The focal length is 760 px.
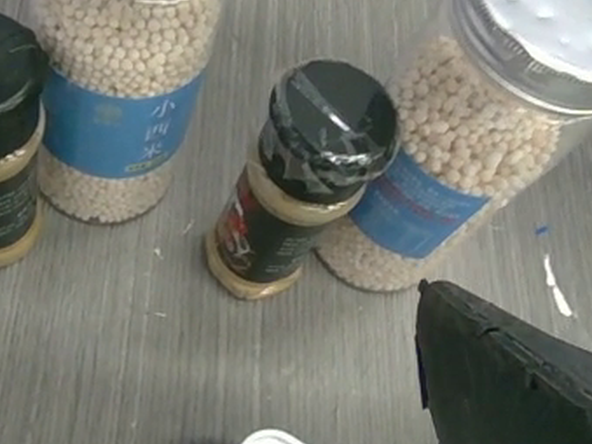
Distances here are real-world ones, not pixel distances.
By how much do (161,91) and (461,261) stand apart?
173mm

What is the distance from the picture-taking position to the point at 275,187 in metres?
0.239

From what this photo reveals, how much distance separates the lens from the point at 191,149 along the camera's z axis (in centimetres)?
32.9

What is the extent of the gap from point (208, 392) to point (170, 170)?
86 mm

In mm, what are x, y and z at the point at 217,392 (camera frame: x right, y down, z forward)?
(-30, 64, 286)

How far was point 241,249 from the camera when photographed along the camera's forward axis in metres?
0.275

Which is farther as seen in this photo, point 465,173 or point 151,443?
point 151,443

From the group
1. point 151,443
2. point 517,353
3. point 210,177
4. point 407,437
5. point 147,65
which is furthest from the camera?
point 210,177

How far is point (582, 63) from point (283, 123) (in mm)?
79

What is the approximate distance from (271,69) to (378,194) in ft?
0.394

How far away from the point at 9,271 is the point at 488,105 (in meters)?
0.183

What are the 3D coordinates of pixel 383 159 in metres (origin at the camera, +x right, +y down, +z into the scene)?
(0.025, -0.018, 0.225)

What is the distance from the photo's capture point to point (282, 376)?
11.68 inches

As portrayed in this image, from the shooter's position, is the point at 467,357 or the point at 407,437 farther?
the point at 407,437

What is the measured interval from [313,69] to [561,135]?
7.4 cm

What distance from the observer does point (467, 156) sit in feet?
0.786

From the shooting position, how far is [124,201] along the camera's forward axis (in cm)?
28.7

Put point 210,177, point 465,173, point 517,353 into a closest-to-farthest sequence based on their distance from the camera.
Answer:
point 517,353
point 465,173
point 210,177

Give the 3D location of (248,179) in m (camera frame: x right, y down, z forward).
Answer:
(-0.016, -0.014, 0.250)

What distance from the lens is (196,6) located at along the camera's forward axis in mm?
204

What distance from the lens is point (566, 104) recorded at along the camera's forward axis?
20.6 centimetres

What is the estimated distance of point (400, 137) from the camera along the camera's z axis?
247 millimetres
